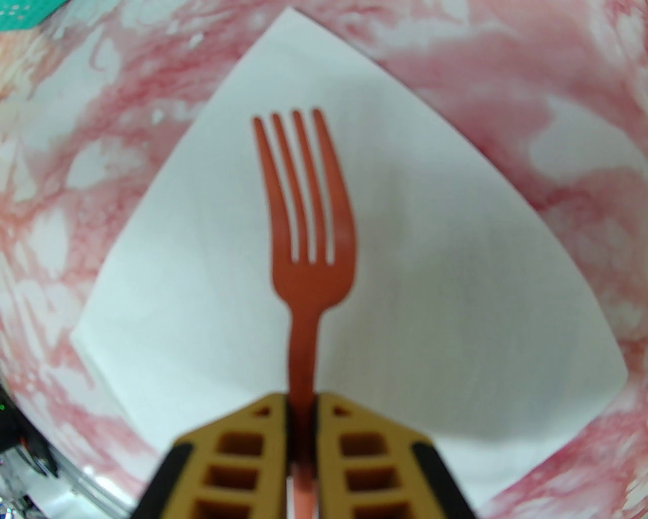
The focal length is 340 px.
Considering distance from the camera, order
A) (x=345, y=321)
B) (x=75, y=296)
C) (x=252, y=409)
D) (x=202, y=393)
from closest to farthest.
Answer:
(x=252, y=409), (x=345, y=321), (x=202, y=393), (x=75, y=296)

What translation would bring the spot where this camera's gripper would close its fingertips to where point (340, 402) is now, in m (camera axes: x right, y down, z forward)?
(0.007, -0.008, -0.009)

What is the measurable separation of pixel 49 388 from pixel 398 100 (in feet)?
0.974

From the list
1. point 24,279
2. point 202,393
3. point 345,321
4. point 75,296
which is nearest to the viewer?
point 345,321

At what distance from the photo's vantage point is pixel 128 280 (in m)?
0.136

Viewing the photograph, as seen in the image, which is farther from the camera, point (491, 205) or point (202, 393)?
point (202, 393)

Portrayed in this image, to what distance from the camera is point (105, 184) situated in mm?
139

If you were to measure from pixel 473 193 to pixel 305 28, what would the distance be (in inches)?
3.17

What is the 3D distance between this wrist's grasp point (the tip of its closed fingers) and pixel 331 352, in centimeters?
2.4

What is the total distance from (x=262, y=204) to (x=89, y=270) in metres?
0.107

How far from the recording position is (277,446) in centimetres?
6.1

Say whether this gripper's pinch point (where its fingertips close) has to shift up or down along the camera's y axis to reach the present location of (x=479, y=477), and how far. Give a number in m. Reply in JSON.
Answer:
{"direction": "down", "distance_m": 0.045}

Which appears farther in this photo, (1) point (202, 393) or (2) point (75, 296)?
(2) point (75, 296)

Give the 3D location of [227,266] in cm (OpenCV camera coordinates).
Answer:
(-2.7, 0.8, 11.8)

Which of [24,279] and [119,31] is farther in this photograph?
[24,279]

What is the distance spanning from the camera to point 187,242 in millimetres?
123

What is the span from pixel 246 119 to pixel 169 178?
39 millimetres

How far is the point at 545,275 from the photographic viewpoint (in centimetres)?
8.5

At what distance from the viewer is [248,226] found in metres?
0.114

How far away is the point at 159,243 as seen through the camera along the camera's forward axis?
12.8cm

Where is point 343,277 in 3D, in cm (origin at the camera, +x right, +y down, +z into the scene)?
(0.9, 0.8, 8.0)

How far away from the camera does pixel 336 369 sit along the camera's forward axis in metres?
0.109

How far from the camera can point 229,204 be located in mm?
116

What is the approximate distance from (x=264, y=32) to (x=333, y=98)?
0.137 ft

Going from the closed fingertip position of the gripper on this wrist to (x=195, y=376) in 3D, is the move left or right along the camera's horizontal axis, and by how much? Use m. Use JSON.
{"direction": "left", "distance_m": 0.048}

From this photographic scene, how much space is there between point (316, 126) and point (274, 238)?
1.18 inches

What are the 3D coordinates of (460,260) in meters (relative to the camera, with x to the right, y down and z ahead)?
(0.047, 0.005, 0.094)
